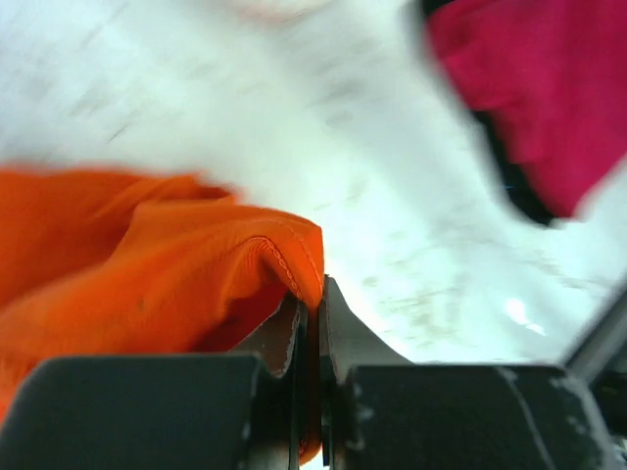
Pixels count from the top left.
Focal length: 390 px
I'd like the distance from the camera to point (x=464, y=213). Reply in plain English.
The camera sees point (x=464, y=213) at a depth of 39.4 cm.
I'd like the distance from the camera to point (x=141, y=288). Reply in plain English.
The camera sees point (x=141, y=288) at a depth of 19.2 cm.
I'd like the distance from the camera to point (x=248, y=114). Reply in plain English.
The camera sees point (x=248, y=114) at a depth of 33.1 cm.
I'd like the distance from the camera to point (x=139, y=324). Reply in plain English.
The camera sees point (x=139, y=324) at a depth of 19.5 cm.
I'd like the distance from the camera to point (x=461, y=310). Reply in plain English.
The camera sees point (x=461, y=310) at a depth of 39.3 cm.
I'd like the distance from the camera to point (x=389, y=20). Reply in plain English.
The camera sees point (x=389, y=20) at a depth of 37.0 cm.
